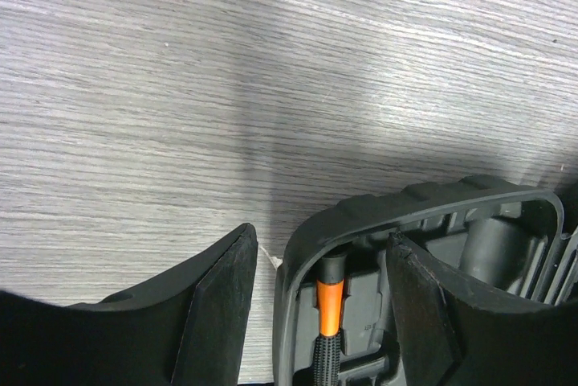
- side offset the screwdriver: 0.5 cm right
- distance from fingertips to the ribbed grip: 5.2 cm
